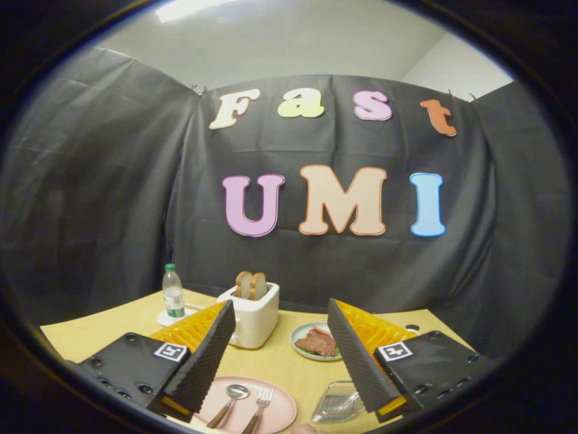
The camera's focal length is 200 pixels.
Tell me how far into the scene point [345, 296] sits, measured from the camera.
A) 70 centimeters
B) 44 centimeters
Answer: A)
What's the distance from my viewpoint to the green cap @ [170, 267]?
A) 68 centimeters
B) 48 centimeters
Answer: B)
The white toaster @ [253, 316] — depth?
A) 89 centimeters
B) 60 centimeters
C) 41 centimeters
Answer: C)
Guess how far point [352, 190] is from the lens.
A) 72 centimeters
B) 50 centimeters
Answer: A)
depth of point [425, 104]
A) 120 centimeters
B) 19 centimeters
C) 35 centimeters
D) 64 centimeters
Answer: D)
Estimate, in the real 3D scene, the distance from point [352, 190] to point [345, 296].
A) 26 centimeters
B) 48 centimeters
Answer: B)
